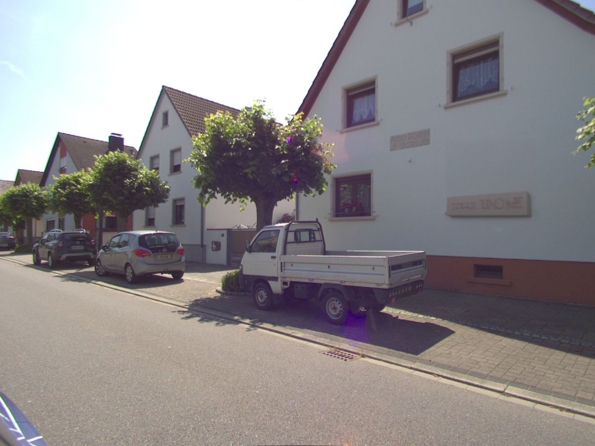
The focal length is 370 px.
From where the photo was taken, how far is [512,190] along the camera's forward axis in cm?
917

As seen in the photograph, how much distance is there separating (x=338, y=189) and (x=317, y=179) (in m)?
2.96

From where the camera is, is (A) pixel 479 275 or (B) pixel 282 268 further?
(A) pixel 479 275

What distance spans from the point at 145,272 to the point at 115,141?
97.1 ft

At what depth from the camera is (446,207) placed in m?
9.80

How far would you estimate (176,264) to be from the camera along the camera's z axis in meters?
11.8

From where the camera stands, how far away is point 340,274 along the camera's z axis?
604 centimetres

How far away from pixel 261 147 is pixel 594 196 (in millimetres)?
7510

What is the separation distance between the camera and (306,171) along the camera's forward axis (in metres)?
9.74

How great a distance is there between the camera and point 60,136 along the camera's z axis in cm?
3430

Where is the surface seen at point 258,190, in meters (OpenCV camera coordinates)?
(-1.04, -0.86, 9.98)

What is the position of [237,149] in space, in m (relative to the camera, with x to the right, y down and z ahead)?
(-1.63, -1.94, 10.10)

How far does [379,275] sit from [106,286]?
8830 millimetres

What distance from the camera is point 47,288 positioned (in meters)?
10.3

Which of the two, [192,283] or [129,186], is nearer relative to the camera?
[192,283]

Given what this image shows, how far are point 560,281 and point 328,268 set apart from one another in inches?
217

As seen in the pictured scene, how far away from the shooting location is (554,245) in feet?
26.8

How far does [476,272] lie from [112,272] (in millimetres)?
11357

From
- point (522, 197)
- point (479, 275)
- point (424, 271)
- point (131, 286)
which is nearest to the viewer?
point (424, 271)

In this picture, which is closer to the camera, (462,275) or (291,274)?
(291,274)

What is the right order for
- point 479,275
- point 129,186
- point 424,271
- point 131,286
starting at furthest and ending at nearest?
point 129,186
point 131,286
point 479,275
point 424,271

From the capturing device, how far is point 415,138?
10.5 metres

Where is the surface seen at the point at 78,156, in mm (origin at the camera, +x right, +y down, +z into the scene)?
(-19076, -5654, 32393)
